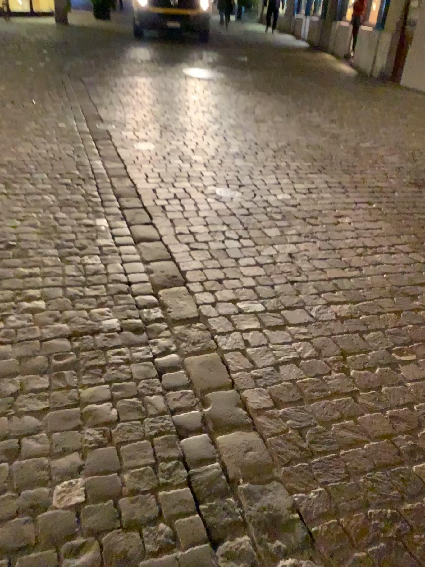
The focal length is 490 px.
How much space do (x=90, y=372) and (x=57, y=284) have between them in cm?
63

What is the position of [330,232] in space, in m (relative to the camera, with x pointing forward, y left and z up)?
(3.00, -0.72, 0.31)

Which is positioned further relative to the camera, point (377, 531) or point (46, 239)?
point (46, 239)

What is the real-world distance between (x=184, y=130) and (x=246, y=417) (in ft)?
11.9

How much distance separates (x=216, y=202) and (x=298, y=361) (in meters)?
1.60

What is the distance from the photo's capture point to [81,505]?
1323mm

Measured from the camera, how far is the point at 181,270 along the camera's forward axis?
2.47 m

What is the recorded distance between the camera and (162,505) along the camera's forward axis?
4.45ft

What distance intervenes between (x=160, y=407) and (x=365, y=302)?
3.83ft

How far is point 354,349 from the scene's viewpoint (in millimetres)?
2026

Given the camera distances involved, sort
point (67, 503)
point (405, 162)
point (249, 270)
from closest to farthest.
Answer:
point (67, 503)
point (249, 270)
point (405, 162)

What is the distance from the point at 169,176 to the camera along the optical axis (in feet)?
11.8

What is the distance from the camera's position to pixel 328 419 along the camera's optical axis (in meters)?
1.68

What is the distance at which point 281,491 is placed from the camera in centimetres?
143

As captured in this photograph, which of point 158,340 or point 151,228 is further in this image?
point 151,228

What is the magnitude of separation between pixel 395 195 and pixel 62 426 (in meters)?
3.02

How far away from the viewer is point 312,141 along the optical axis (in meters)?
4.79

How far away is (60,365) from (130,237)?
1.10m

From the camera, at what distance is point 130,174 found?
3.59 metres

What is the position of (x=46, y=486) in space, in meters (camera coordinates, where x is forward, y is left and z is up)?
(1.36, 0.45, -0.56)

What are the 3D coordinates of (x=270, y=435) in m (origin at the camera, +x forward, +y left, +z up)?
(1.60, -0.19, -0.49)

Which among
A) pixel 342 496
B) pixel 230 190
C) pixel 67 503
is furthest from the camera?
pixel 230 190

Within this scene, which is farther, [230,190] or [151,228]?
[230,190]
